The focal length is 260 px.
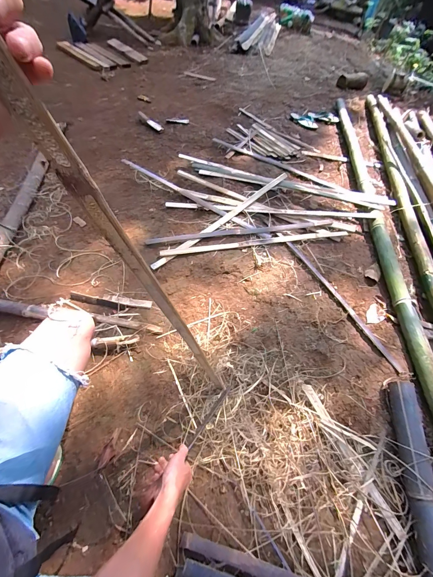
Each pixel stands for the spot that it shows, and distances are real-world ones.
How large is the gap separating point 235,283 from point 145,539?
793mm

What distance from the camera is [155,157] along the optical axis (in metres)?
1.551

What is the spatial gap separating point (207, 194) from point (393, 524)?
1342 mm

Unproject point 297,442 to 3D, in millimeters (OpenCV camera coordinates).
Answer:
(225, 431, 731)

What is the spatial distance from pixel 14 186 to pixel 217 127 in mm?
1242

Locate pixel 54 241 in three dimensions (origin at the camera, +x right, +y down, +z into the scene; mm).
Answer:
(-695, -202, 1120)

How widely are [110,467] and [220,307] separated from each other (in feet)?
1.912

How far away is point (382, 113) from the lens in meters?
2.008

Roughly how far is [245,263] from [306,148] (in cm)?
112.4

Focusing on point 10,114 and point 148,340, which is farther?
point 148,340

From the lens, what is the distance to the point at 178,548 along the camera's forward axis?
607 mm

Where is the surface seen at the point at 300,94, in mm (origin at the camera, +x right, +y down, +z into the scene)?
(708, -1640, 2213)

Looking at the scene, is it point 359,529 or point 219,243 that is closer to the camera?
point 359,529

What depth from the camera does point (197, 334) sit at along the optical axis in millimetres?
927

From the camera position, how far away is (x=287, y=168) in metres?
1.558

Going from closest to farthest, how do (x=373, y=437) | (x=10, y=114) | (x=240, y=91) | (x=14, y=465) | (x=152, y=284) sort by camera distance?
(x=10, y=114), (x=152, y=284), (x=14, y=465), (x=373, y=437), (x=240, y=91)

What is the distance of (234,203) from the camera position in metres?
1.276

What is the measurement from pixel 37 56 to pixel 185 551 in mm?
876

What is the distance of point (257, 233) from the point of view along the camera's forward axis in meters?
1.193

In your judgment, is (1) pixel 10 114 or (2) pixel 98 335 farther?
(2) pixel 98 335

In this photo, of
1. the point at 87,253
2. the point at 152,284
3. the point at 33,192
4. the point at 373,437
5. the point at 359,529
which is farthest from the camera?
the point at 33,192

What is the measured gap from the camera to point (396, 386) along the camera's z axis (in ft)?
2.638

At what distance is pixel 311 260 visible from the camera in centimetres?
115.6
